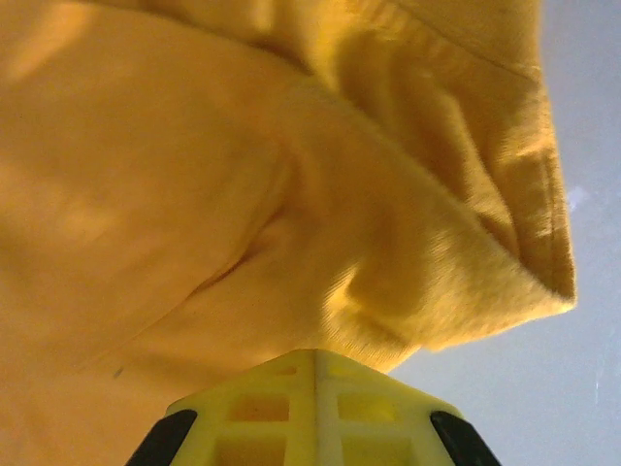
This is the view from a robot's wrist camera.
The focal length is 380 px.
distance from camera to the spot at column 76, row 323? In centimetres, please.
12.5 centimetres.

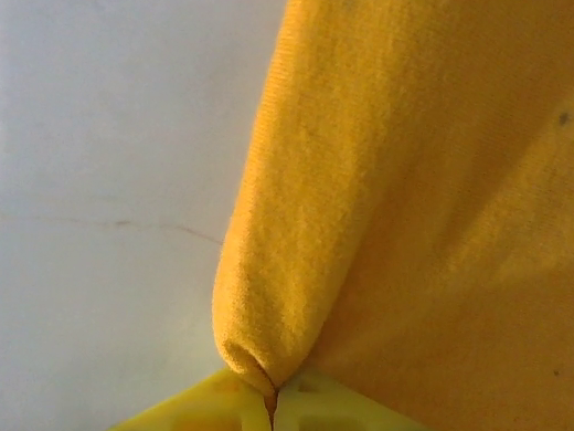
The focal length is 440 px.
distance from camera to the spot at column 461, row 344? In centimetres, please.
9.0 centimetres.

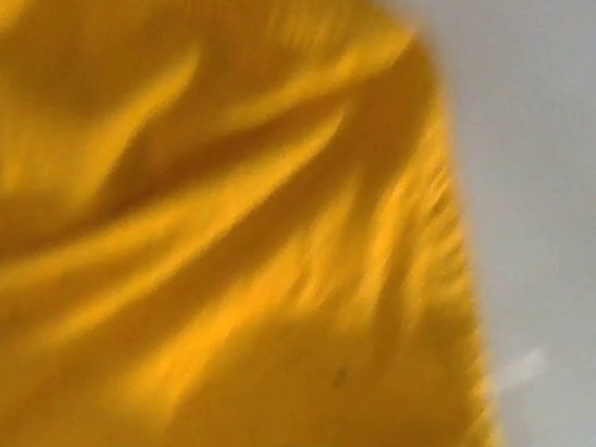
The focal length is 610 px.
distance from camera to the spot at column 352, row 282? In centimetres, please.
16.3 centimetres.

